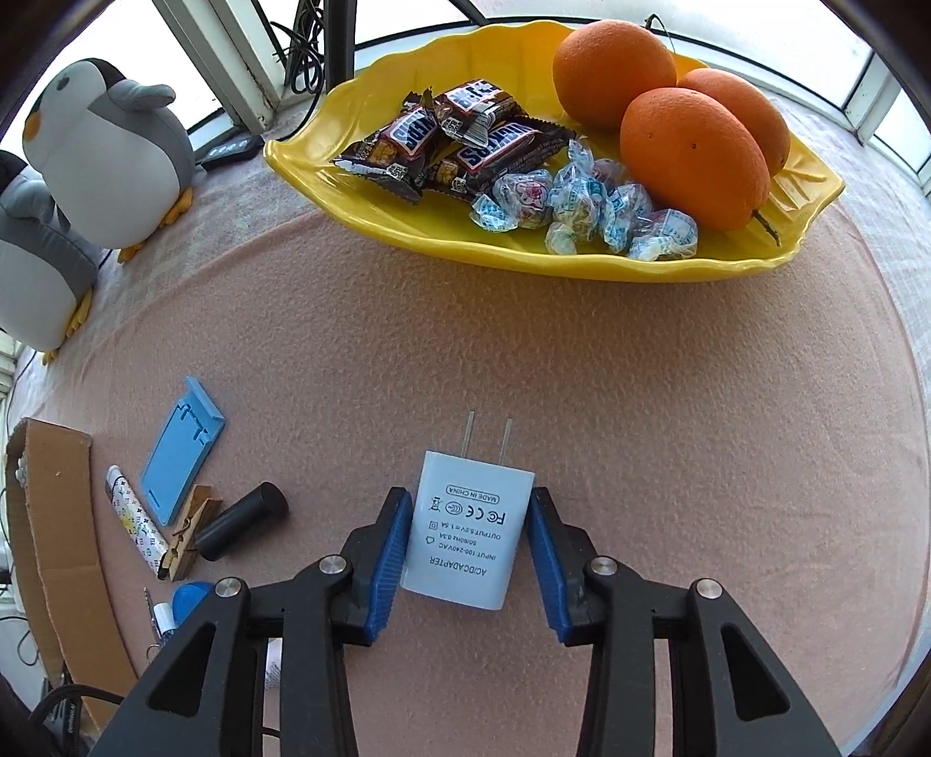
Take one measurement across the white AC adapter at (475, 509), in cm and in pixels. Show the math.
Actual size ~ 3.4 cm
Edge pixels: (417, 496), (523, 520)
Size in the image = sqrt((523 - 417)**2 + (520 - 496)**2) = 109 px
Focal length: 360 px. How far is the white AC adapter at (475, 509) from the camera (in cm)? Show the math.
Depth = focal length * actual size / size in the image = 360 * 3.4 / 109 = 11.2 cm
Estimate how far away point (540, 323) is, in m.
0.14
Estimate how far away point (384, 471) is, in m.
0.13
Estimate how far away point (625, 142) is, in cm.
11.6
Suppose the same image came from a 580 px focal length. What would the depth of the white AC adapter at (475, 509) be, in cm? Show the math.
Depth = focal length * actual size / size in the image = 580 * 3.4 / 109 = 18.1 cm
